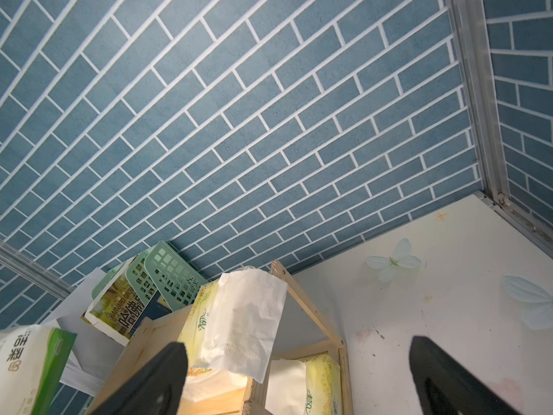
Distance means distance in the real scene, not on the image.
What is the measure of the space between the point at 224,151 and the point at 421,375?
1.651 feet

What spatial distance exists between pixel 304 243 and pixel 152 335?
0.384 metres

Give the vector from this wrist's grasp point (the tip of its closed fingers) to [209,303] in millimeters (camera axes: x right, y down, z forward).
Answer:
(-92, 62, 209)

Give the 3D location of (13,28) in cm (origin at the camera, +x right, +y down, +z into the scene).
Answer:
(-45.2, -28.8, 44.8)

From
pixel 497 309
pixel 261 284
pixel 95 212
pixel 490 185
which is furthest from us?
pixel 95 212

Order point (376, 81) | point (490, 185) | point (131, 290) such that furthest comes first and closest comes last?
point (131, 290)
point (490, 185)
point (376, 81)

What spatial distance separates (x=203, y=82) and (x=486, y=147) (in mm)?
572

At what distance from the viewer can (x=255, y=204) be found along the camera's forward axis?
58.5 centimetres

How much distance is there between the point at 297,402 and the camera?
0.331 m

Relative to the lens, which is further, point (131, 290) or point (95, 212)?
point (95, 212)

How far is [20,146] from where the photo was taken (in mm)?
566

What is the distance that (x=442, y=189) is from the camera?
1.712 ft

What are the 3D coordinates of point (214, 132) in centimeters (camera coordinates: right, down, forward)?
(-12.9, -14.5, 50.6)

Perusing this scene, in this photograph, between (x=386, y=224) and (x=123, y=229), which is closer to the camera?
(x=386, y=224)

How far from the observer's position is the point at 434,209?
0.548 meters

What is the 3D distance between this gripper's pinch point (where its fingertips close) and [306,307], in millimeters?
281

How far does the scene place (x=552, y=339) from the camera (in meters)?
0.269

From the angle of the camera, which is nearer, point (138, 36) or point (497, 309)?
point (497, 309)

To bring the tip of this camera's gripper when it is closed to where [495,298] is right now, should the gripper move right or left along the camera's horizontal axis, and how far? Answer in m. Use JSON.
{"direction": "right", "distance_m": 0.334}

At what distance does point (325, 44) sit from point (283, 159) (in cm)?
21.1

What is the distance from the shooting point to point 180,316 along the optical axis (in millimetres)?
409

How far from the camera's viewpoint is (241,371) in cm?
21.2

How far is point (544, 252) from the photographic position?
34.0 cm

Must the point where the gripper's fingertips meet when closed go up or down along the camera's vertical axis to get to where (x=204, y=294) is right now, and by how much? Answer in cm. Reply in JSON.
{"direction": "down", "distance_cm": 6.0}

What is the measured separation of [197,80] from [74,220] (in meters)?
0.514

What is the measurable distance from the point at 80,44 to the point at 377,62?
53.2 centimetres

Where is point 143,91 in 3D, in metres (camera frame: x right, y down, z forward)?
(-0.256, -0.210, 0.478)
